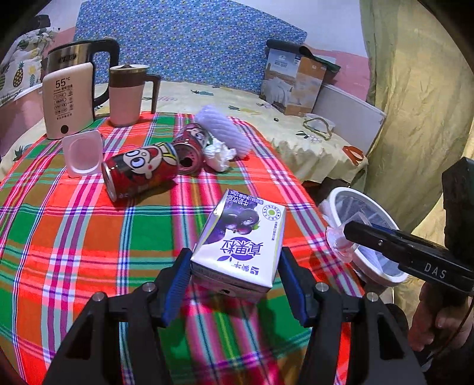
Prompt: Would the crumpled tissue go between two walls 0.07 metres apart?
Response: yes

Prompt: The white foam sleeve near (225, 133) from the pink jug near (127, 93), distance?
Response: Close to 0.228 metres.

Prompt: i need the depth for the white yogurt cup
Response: The white yogurt cup sits about 0.171 metres away.

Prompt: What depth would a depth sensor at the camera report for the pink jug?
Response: The depth is 0.269 metres.

